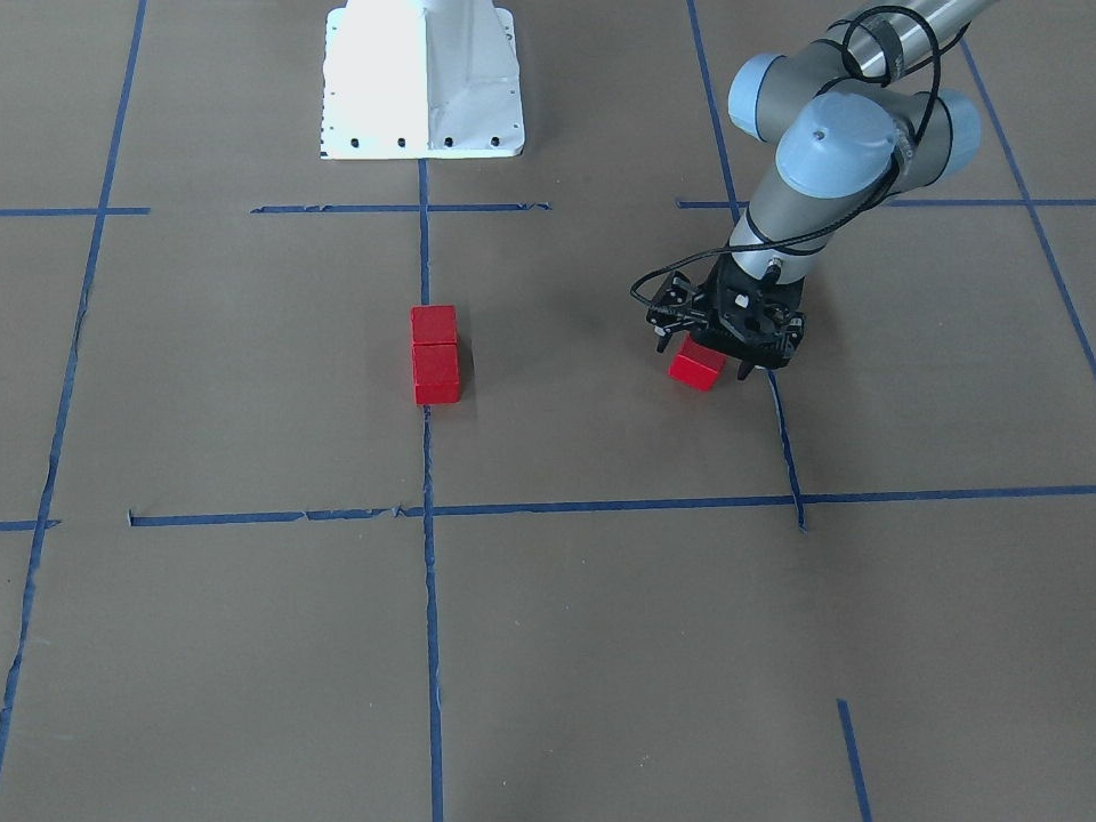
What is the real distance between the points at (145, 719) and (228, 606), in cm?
12.3
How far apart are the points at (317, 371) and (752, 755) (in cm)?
59.7
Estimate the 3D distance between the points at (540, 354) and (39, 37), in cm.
82.6
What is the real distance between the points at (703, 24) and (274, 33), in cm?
61.9
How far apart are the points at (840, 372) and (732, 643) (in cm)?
35.3
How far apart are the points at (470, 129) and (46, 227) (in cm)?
54.2
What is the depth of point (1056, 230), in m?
1.025
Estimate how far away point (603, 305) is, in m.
0.954
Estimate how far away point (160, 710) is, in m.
0.745
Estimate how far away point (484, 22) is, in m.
0.987
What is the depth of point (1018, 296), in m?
0.978
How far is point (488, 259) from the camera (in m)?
0.969
